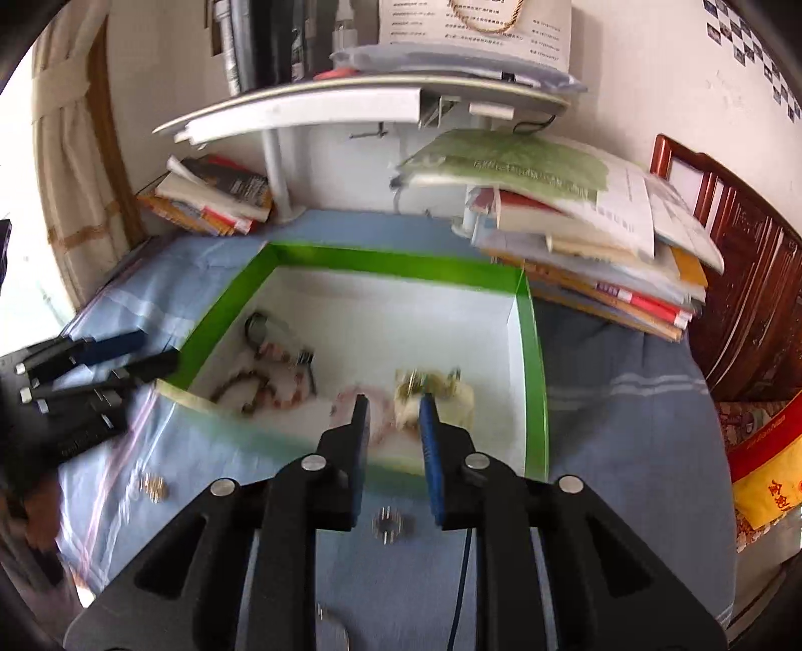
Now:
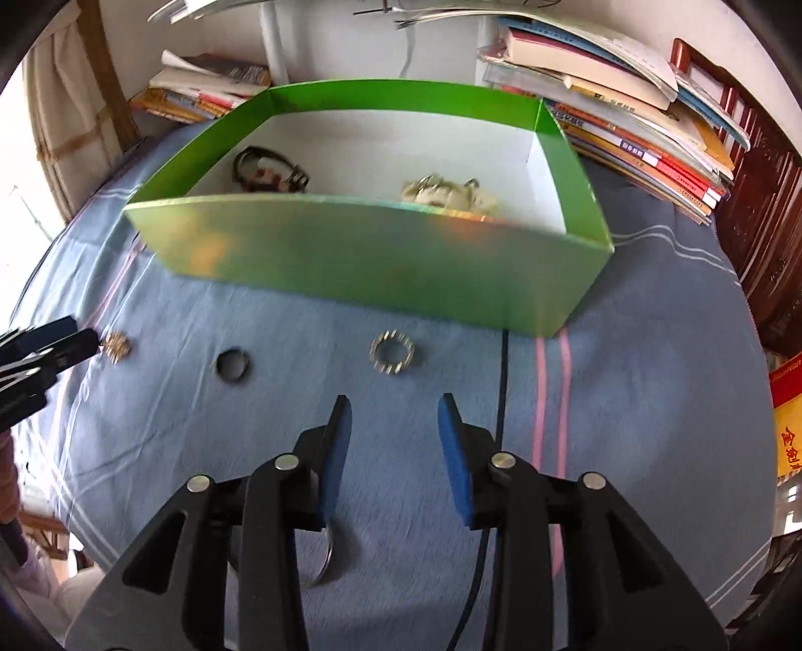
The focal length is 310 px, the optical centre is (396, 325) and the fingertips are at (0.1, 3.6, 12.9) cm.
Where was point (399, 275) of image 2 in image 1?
[390, 471]
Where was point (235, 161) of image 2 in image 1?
[245, 326]
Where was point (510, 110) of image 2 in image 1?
[493, 281]
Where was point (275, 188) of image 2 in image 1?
[285, 365]
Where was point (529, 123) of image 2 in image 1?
[510, 289]
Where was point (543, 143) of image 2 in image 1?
[520, 311]
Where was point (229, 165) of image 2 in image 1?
[240, 329]
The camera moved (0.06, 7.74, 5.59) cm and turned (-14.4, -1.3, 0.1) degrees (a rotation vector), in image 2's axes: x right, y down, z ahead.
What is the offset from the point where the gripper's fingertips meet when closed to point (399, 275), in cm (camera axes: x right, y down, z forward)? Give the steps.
Same point in image 1: (390, 471)
Lens distortion: too large to triangulate
Depth by eye ≈ 14.3 cm
Right of the camera = (x - centre x) × depth / focal length = (399 - 396) × 14.3 / 310 = 0.1 cm
Down from the camera = (y - centre y) × depth / focal length = (275 - 325) × 14.3 / 310 = -2.3 cm
From the fingertips = (right, down, depth) - fingertips = (0.1, -2.3, 14.3) - (0.1, 3.6, 12.9) = (0.0, -5.9, 1.4) cm
Between the fingers? no
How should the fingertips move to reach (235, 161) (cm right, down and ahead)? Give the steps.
Same point in image 1: (245, 326)
Lens distortion: too large to triangulate
Depth by eye ≈ 22.1 cm
Right of the camera ≈ -14.4 cm
Down from the camera ≈ -14.7 cm
From the fingertips = (right, down, depth) - fingertips = (-14.4, -14.7, 22.1) - (0.1, 3.6, 12.9) = (-14.5, -18.3, 9.2) cm
Between the fingers? no
